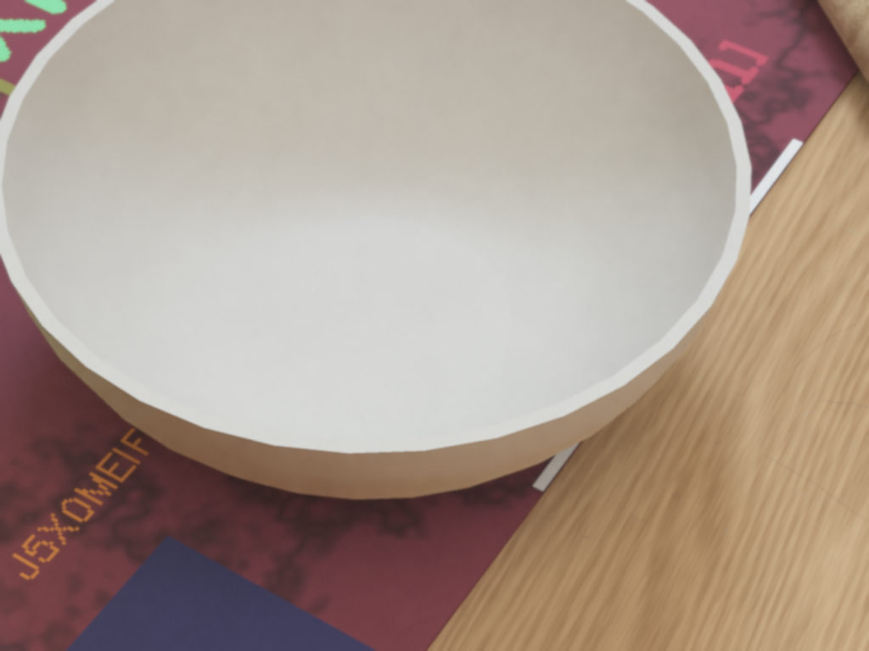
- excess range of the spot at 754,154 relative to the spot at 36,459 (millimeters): 68
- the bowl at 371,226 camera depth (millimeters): 494
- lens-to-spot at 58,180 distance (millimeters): 458
